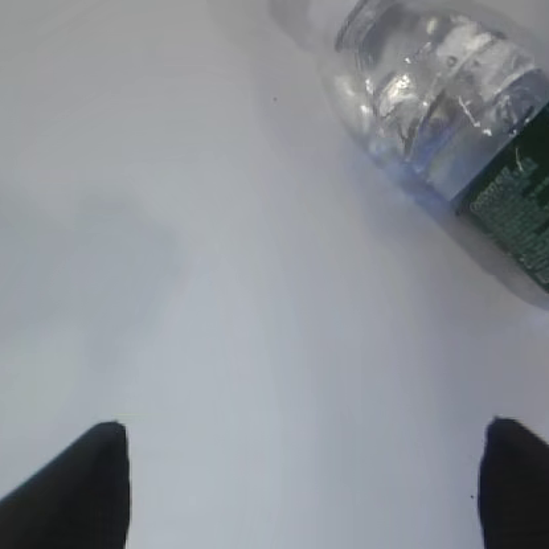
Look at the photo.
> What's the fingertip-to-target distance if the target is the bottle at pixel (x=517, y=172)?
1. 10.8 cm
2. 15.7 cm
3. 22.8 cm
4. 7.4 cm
2. 15.7 cm
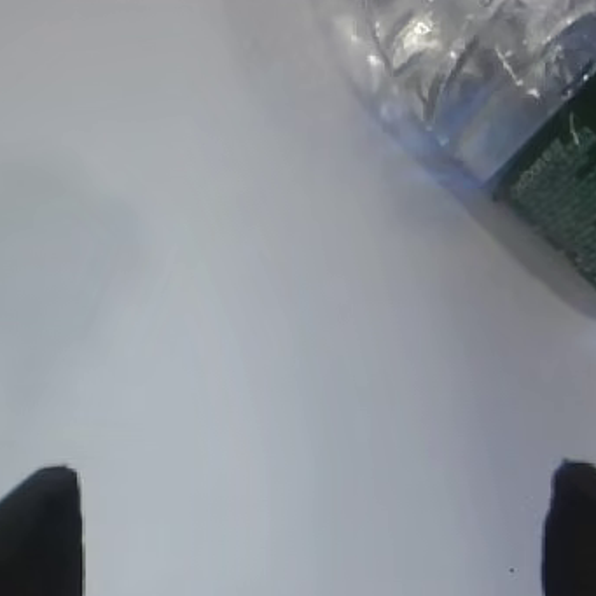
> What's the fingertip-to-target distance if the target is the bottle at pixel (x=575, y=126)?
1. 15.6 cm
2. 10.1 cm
1. 15.6 cm
